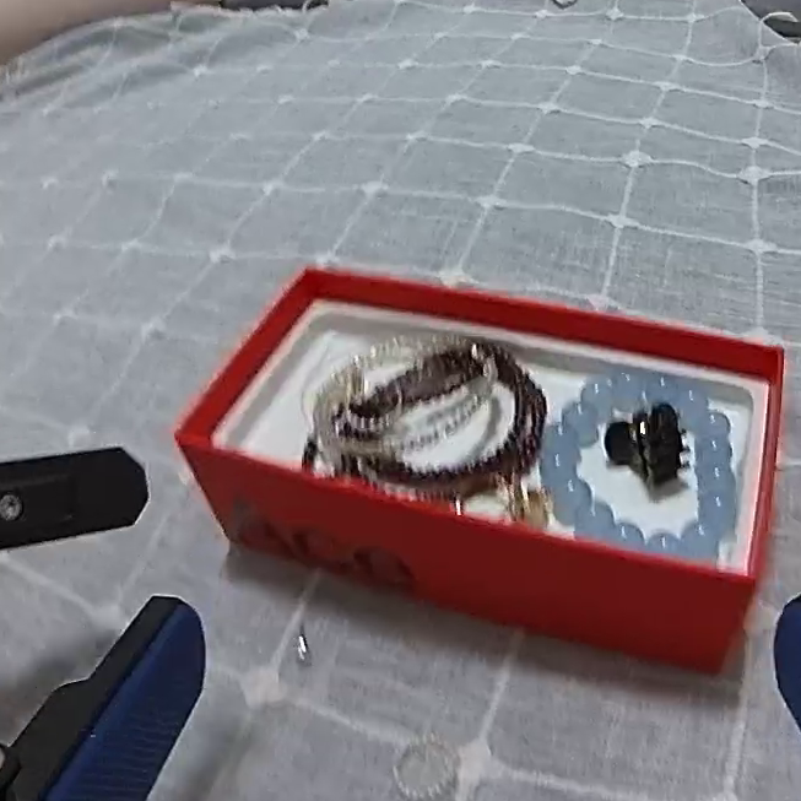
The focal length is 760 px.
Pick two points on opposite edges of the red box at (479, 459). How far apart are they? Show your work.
Real size ~ 10.8 cm
Edges: (449, 610), (512, 296)
Size in the image = sqrt((512 - 449)**2 + (610 - 296)**2) = 320 px
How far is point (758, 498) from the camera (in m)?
0.209
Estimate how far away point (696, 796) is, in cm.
18.6
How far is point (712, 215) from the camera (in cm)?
38.9
